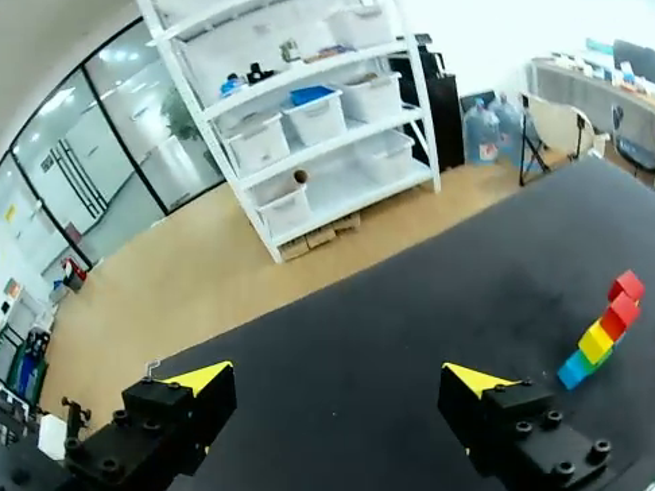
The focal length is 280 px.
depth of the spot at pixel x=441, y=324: 34 cm
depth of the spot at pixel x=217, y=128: 153 cm
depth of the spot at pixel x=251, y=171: 135 cm
